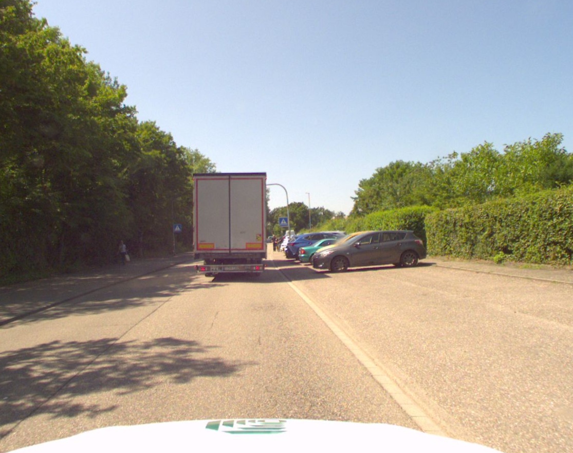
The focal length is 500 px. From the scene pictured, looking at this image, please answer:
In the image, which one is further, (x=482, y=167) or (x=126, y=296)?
(x=482, y=167)

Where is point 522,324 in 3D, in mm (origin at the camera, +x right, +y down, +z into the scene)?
(3434, 1431, 7720)

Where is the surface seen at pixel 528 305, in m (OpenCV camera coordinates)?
(4.24, 1.39, 9.32)

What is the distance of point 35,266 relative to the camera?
74.8ft

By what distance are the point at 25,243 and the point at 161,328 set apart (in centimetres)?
1872

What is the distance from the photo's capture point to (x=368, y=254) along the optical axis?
19244 mm

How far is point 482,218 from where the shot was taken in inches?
737

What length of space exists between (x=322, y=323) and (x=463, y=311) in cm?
250

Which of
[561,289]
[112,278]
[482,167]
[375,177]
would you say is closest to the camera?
[561,289]

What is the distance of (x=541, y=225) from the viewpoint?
49.6 feet

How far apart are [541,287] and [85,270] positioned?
23485 mm

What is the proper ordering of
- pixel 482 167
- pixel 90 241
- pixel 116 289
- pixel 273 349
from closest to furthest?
pixel 273 349 < pixel 116 289 < pixel 482 167 < pixel 90 241

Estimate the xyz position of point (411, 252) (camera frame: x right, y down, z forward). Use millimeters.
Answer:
(4653, 982, 19610)

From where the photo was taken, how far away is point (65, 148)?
57.0 feet

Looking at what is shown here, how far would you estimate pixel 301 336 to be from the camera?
7808mm

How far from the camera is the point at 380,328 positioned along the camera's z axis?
8101 millimetres

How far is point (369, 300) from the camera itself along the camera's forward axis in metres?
11.3

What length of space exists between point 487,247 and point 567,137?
15.3 feet

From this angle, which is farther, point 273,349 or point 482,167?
point 482,167

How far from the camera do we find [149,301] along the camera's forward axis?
1299 centimetres

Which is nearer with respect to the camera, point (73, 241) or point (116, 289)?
point (116, 289)

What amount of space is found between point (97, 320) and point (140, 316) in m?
0.88

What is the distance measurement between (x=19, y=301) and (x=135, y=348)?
29.1 ft
